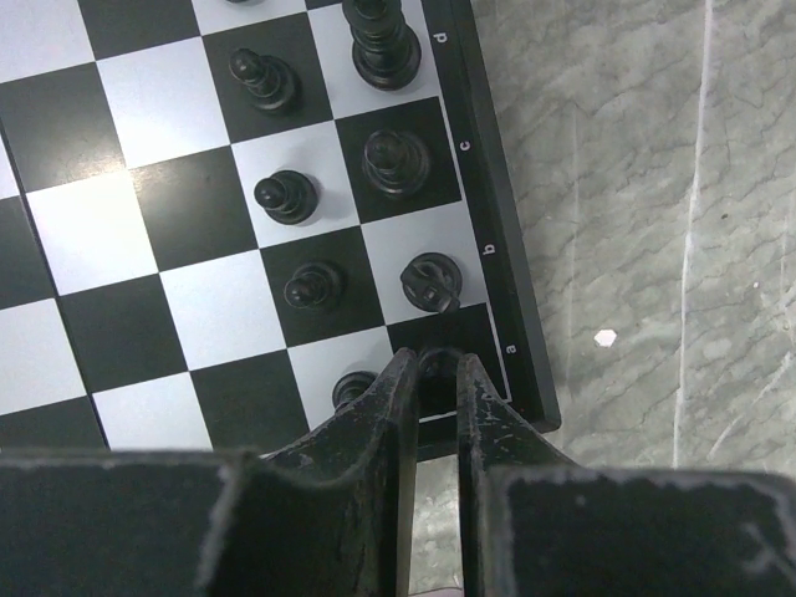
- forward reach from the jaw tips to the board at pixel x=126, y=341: 1.3 centimeters
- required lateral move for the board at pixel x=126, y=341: left
